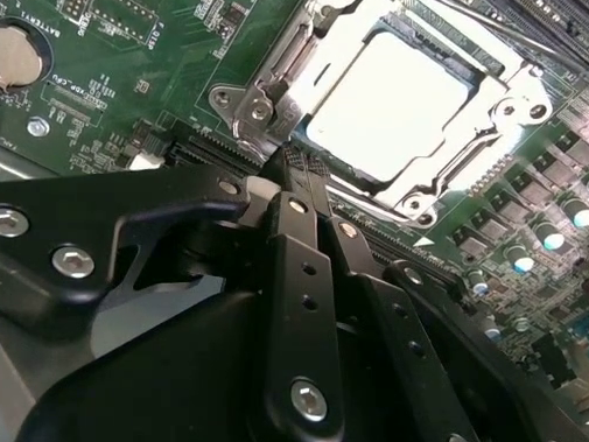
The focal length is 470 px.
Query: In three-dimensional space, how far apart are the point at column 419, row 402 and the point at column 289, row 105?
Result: 106 millimeters or so.
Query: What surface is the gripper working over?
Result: A green circuit board
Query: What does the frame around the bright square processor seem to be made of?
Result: It seems to be made of shiny metal.
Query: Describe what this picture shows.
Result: A black robotic gripper is positioned over a green computer motherboard, with its fingertips near a brightly lit CPU in a metal socket frame.
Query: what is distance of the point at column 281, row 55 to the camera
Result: Roughly 145 millimeters.
